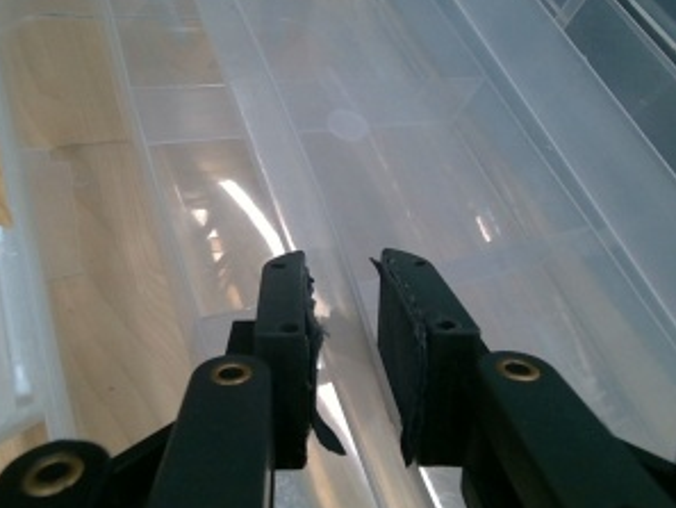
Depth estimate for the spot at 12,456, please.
21.0 cm.
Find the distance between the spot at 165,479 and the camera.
5.1 cm.
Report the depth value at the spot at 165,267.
27.8 cm.
